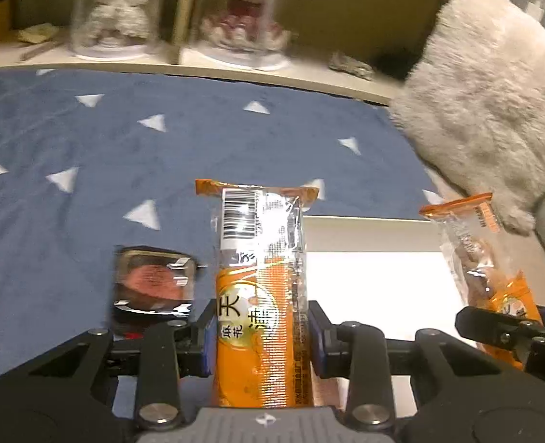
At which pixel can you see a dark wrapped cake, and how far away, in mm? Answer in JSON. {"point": [152, 286], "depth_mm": 291}
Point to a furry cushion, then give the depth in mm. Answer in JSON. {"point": [501, 98], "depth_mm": 477}
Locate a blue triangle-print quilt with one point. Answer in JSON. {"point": [81, 142]}
